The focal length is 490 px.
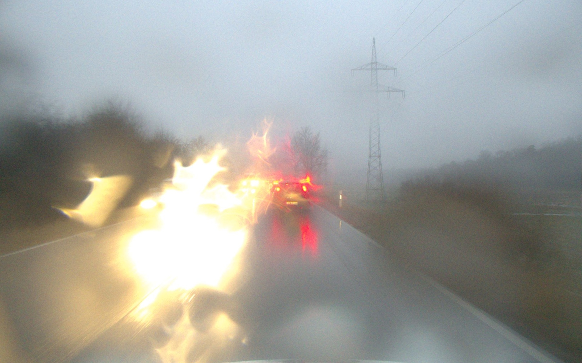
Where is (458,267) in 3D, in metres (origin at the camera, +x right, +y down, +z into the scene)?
(2.86, 1.50, 8.61)

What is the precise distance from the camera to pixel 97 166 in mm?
27205

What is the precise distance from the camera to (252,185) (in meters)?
77.1

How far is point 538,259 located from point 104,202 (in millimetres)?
22757

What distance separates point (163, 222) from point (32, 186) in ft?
23.2

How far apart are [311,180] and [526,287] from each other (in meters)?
13.9

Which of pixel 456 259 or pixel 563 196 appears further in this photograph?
pixel 563 196

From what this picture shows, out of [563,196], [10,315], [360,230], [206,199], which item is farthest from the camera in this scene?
[206,199]

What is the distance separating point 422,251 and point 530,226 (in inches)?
164

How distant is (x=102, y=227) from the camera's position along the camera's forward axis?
15205mm

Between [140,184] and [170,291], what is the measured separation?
30.5 metres

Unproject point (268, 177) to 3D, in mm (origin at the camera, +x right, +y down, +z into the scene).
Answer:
(-2479, -65, 44537)

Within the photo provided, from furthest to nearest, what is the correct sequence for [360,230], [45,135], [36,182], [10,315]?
[45,135] → [36,182] → [360,230] → [10,315]

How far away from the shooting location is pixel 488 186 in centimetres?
1416

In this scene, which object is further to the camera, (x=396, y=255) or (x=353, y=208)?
(x=353, y=208)

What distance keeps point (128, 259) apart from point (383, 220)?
1012 centimetres

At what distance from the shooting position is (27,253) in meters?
10.3

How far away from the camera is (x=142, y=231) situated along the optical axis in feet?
53.3

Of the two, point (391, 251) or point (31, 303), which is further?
point (391, 251)

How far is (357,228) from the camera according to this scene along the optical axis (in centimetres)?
1554

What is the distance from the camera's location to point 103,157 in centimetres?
2914

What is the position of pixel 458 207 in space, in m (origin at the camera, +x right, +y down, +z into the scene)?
(5.28, 0.88, 15.89)

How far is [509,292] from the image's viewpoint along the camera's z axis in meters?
6.80
